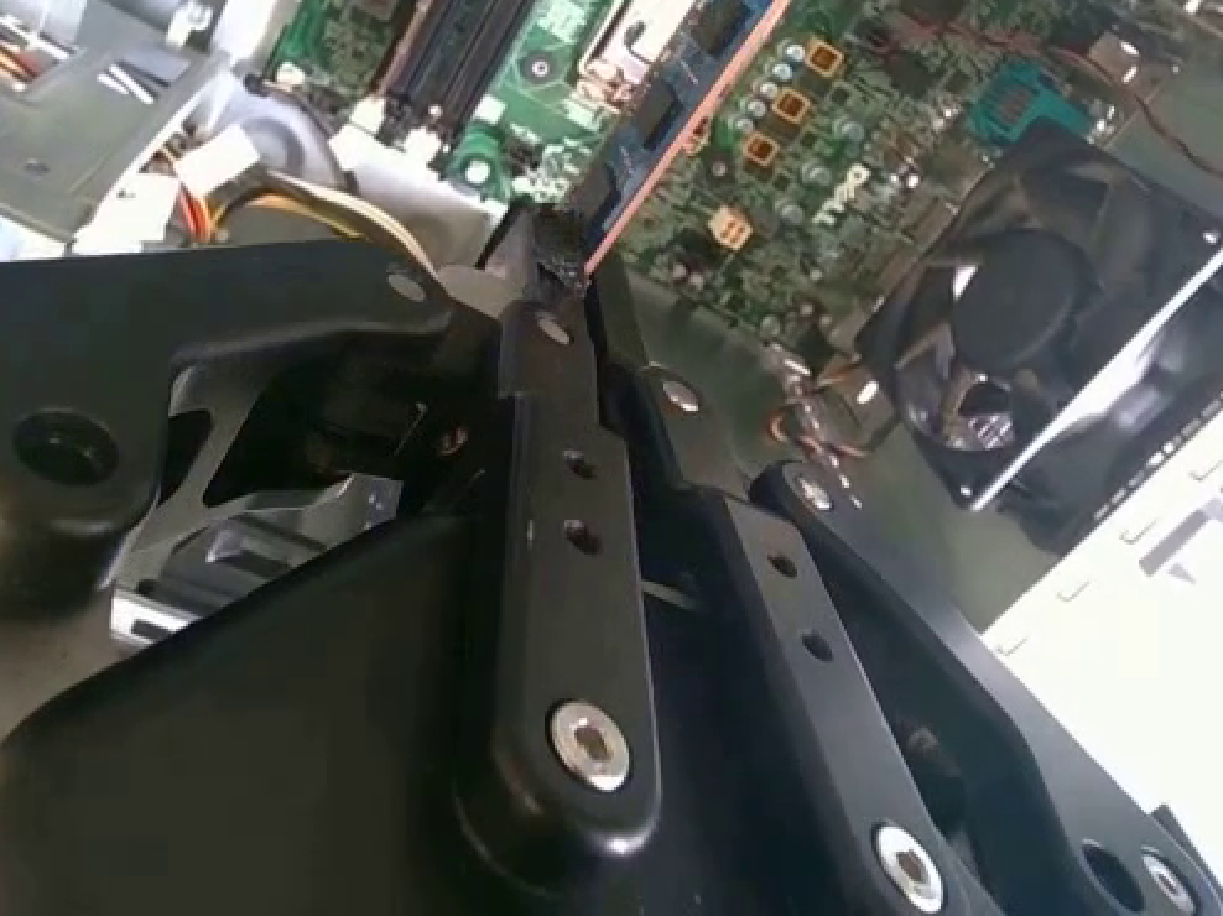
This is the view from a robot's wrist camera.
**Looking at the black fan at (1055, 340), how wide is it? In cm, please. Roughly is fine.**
9cm.

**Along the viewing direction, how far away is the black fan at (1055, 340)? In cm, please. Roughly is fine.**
25cm.

